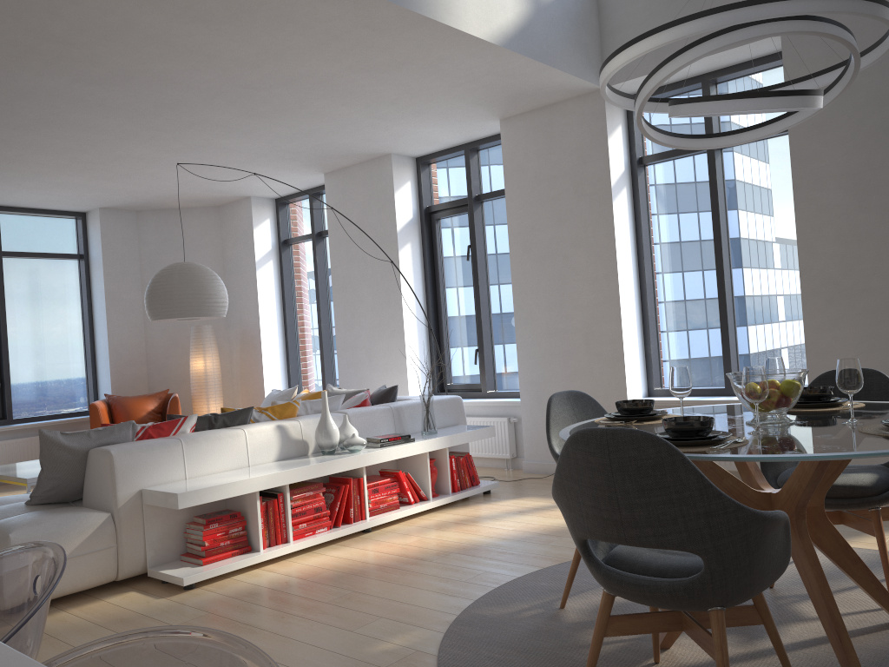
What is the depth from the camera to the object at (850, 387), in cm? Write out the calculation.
Opposite edges: (849, 357), (849, 425)
Actual size across the view: about 22.8 cm
Size in the image = 425 - 357 = 68 px
Focal length: about 770 px
Depth = focal length * actual size / size in the image = 770 * 22.8 / 68 = 258.2 cm
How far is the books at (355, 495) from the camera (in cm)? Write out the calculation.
Opposite edges: (356, 477), (354, 522)
Actual size across the view: about 28.0 cm
Size in the image = sqrt((356 - 354)^2 + (522 - 477)^2) = 45 px
Depth = focal length * actual size / size in the image = 770 * 28.0 / 45 = 479.1 cm
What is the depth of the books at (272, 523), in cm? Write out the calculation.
Opposite edges: (268, 496), (275, 545)
Actual size across the view: about 28.1 cm
Size in the image = sqrt((275 - 268)^2 + (545 - 496)^2) = 49 px
Depth = focal length * actual size / size in the image = 770 * 28.1 / 49 = 441.6 cm
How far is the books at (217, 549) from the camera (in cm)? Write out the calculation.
Opposite edges: (187, 551), (248, 544)
Actual size across the view: about 33.9 cm
Size in the image = sqrt((248 - 187)^2 + (551 - 544)^2) = 61 px
Depth = focal length * actual size / size in the image = 770 * 33.9 / 61 = 427.9 cm
